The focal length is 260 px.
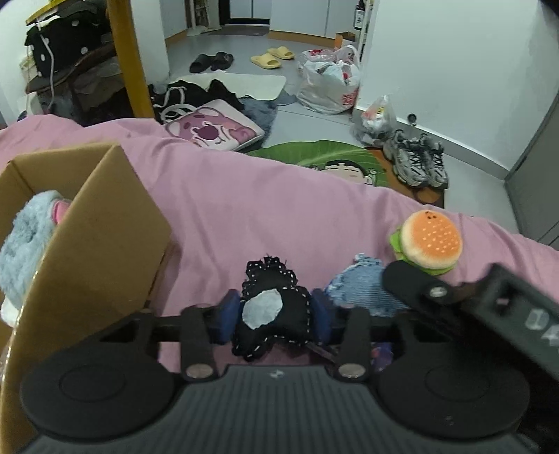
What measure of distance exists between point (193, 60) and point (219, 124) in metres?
1.136

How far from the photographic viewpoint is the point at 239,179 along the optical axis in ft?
0.722

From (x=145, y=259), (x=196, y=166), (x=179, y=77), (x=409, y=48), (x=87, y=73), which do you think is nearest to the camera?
(x=145, y=259)

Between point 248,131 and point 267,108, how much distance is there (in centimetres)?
28.7

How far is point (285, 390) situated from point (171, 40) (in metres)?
2.678

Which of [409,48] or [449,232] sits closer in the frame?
[449,232]

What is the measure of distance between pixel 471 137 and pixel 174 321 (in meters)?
1.326

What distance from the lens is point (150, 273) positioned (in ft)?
0.466

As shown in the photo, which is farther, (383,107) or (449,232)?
(383,107)

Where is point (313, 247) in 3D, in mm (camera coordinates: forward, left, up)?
(189, -28, -10)

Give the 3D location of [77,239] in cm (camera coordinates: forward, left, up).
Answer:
(8.6, 8.3, -0.2)

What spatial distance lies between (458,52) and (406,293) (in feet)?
3.617

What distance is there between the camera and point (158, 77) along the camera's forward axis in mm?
1221

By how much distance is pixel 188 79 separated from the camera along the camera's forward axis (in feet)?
3.933

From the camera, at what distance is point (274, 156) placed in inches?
35.80

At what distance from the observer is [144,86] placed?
2.286 feet

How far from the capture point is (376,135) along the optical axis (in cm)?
91.3

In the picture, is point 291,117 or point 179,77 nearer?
point 291,117

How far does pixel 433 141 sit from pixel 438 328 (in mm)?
1018

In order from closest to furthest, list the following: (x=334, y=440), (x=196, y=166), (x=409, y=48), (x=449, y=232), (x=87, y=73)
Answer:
(x=334, y=440), (x=449, y=232), (x=196, y=166), (x=409, y=48), (x=87, y=73)

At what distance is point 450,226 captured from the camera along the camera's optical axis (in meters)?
0.169

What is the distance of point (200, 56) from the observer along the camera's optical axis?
131.6 cm

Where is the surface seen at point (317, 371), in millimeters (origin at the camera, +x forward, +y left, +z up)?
(60, -11, -35)
